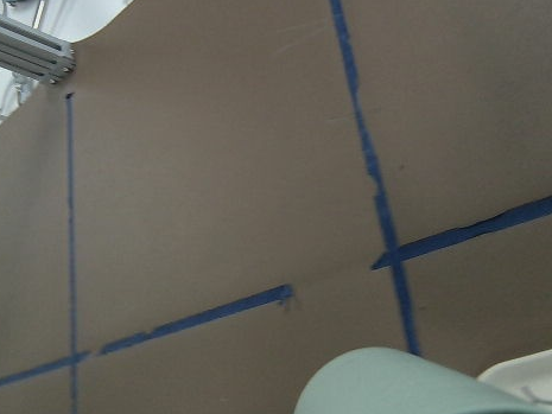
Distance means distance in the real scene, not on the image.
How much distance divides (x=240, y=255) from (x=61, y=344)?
0.289m

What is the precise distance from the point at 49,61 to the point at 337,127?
46.0 centimetres

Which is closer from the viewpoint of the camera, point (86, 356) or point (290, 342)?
point (290, 342)

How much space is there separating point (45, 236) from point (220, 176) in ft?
1.029

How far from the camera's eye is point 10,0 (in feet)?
3.546

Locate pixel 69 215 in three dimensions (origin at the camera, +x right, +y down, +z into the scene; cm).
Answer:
(-25.1, 1.0, 65.7)

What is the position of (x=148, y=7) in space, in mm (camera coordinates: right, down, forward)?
(-147, -230, 622)

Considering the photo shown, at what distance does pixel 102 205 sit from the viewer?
61.3cm

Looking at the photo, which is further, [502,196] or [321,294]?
[321,294]

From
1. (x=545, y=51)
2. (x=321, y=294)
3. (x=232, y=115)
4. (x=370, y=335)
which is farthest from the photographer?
(x=232, y=115)

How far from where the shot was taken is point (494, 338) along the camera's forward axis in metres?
0.323

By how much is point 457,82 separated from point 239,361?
26.6 centimetres

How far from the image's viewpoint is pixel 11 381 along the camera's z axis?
676mm

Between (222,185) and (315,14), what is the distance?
16.6 cm

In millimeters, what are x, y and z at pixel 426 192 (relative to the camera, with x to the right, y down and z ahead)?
(99, -9, 366)

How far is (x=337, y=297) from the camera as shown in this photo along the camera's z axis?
39.6cm

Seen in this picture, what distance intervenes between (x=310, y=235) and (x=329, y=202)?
1.16 inches

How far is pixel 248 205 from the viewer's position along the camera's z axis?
467 millimetres

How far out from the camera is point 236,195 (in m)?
0.479

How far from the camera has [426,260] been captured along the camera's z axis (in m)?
0.358

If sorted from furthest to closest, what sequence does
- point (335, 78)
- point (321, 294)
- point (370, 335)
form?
point (335, 78) → point (321, 294) → point (370, 335)

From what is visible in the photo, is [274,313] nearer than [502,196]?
No

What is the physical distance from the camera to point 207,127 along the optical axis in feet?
1.708
